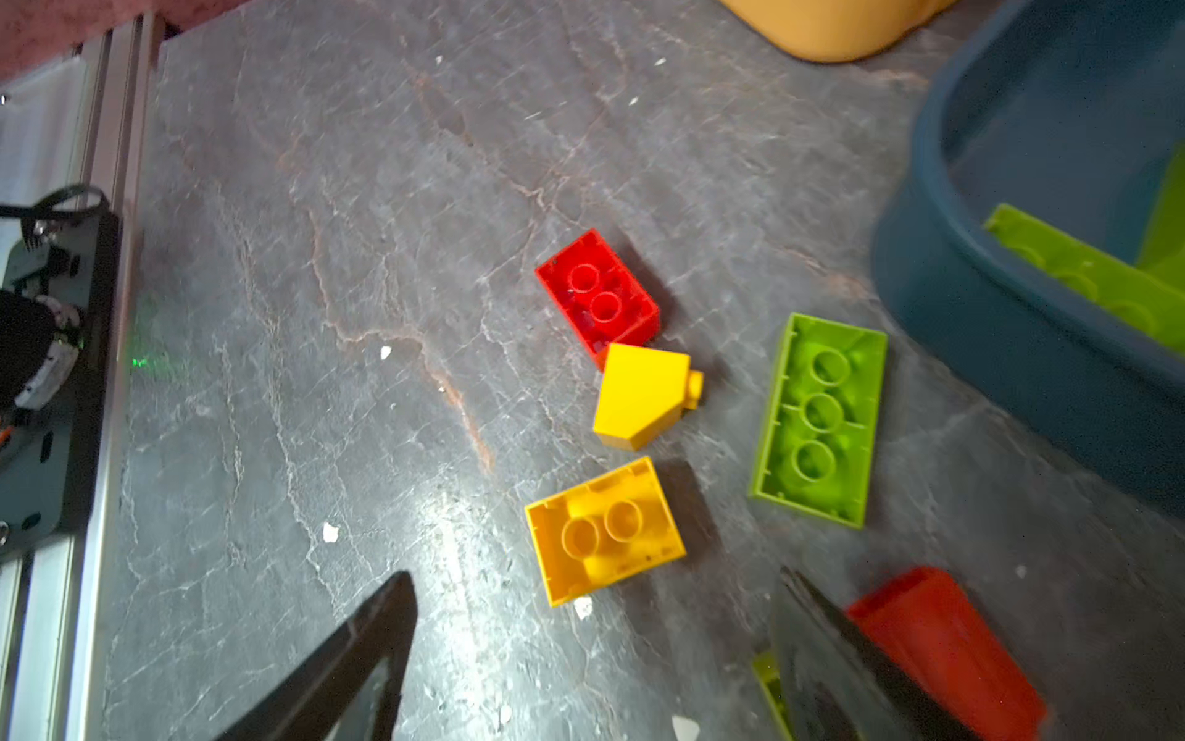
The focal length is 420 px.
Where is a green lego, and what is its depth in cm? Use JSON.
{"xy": [812, 469], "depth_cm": 14.1}
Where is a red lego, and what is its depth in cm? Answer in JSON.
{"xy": [602, 299], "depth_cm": 17.3}
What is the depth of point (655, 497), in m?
0.15
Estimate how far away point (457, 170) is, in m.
0.24
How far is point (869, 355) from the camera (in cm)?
14.6
